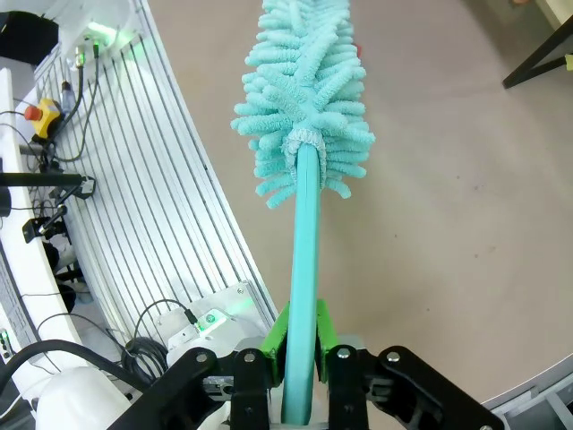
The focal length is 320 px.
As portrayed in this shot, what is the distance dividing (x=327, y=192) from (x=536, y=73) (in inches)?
13.09

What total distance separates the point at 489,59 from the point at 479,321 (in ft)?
1.105

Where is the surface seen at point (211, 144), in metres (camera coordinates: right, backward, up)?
(-0.099, -0.421, 0.104)

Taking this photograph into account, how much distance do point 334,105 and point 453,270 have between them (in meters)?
0.300

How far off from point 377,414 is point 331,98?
43.8 centimetres

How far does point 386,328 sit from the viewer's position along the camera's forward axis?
0.385m

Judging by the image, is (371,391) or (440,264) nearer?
(371,391)

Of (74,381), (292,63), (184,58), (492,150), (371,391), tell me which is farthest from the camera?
(184,58)

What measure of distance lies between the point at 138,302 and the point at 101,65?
0.555m

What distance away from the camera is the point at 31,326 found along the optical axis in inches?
24.61

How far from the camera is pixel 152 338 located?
64.9cm

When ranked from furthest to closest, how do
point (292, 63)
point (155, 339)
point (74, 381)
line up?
1. point (155, 339)
2. point (74, 381)
3. point (292, 63)

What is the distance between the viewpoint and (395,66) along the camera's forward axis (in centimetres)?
35.1

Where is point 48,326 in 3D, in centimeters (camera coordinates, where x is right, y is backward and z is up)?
(-56.9, -60.4, -25.2)

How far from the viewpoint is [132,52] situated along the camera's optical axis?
594 millimetres

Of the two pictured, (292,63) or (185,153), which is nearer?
(292,63)

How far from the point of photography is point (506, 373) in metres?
0.346

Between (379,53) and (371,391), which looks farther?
(379,53)

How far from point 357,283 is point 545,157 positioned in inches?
11.81

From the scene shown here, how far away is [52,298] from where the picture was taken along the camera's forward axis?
1.938 feet

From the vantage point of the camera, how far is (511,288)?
0.338m

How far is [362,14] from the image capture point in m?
0.353

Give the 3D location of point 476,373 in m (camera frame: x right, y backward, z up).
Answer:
(0.265, -0.357, -0.208)
